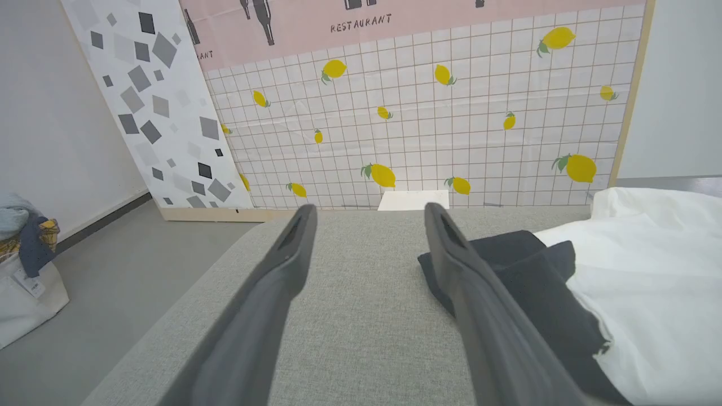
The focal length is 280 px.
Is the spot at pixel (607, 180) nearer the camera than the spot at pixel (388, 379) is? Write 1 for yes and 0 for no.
0
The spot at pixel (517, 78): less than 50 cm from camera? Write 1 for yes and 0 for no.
0
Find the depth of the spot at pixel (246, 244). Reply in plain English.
The depth is 43.4 cm.
